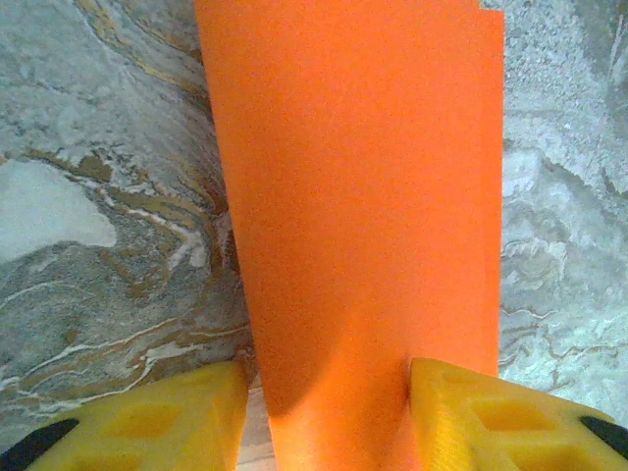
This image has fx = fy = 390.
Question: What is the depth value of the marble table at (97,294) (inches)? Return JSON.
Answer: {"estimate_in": 3.0}

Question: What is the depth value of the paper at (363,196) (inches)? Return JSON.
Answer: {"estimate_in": 3.5}

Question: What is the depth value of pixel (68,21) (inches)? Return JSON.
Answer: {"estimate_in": 2.6}

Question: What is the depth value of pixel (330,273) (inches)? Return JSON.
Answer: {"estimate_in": 3.5}

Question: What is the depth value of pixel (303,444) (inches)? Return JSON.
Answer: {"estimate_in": 3.8}

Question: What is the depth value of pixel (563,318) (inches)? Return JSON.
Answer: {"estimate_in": 6.3}

